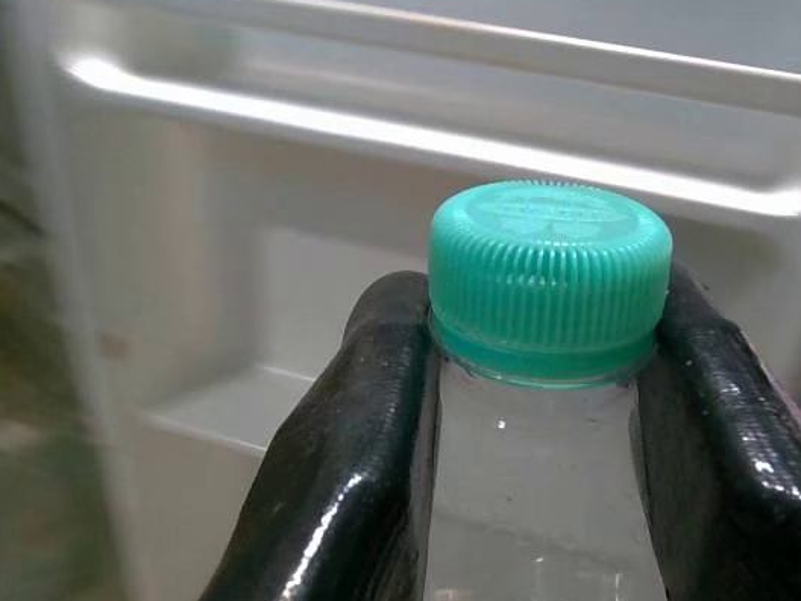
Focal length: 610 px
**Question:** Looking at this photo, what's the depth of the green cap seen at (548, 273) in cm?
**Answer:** 6.7

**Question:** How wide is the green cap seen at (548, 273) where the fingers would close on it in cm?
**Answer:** 2.9

